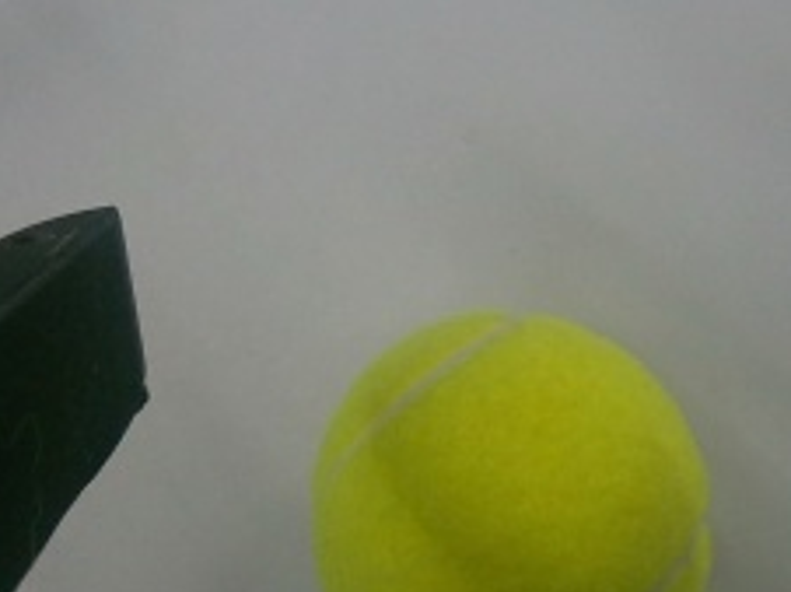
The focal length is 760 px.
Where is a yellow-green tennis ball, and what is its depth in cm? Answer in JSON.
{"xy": [509, 485], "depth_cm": 10.1}
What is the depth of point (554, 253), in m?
0.182
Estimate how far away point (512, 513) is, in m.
0.100
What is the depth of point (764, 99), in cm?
18.6
